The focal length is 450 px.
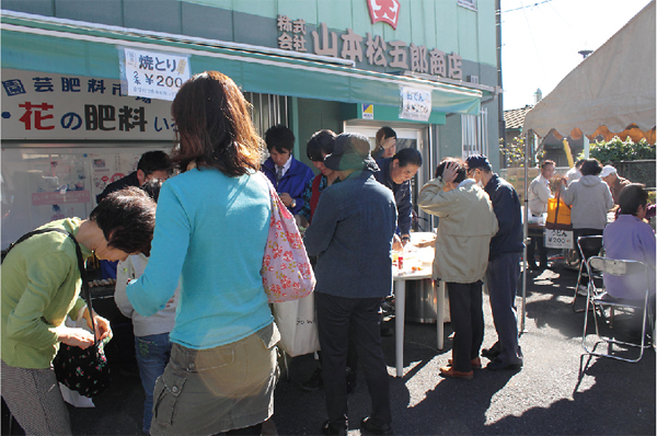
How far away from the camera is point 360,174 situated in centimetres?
264

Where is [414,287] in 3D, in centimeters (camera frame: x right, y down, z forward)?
(95, 77, 499)

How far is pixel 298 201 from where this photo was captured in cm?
403

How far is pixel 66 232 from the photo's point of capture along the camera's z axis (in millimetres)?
1871

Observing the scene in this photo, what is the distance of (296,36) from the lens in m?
6.11

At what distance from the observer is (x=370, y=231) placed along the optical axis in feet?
8.46

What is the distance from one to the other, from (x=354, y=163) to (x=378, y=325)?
989 mm

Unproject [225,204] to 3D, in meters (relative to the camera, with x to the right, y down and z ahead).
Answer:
(-0.32, -0.04, 1.38)

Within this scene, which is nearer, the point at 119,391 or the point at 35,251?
the point at 35,251

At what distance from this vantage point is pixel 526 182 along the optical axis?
4.76m

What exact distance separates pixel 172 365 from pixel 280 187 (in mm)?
2699

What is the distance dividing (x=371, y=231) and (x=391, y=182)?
151 centimetres

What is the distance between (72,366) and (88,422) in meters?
1.15

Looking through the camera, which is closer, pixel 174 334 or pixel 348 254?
pixel 174 334

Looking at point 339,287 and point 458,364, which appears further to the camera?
point 458,364

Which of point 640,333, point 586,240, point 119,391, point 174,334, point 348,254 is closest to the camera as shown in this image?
point 174,334

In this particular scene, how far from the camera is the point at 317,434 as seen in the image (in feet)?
9.57

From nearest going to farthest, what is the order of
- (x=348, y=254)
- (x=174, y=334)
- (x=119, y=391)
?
(x=174, y=334) < (x=348, y=254) < (x=119, y=391)

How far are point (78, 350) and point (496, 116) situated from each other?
8.60m

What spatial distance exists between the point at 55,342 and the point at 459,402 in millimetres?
2675

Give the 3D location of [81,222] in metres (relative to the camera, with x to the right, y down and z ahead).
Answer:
(-1.11, 0.02, 2.03)

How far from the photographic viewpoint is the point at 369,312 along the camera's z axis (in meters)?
2.69

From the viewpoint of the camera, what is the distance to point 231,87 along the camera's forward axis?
1495mm
